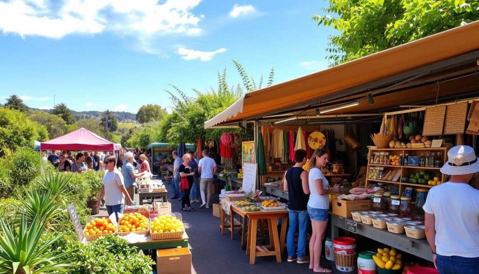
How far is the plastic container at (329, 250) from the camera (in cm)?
559.4
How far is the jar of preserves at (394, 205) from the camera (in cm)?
478.9
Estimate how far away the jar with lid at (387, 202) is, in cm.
513.3
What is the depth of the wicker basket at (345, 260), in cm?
506.6
